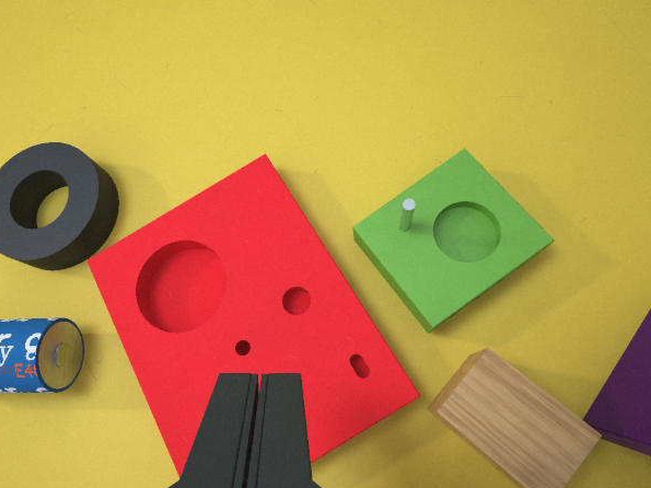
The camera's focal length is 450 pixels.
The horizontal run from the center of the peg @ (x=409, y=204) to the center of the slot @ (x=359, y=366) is 62 mm.
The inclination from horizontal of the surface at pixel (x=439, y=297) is 0 degrees.
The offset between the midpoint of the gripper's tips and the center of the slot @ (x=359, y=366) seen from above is 26 mm.
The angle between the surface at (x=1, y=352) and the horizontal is 1 degree.
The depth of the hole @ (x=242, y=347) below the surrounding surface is 11 mm.
